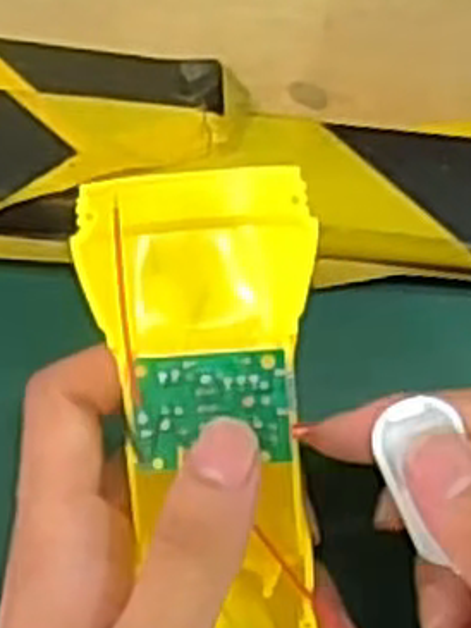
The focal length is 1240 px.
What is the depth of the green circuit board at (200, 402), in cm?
27.3
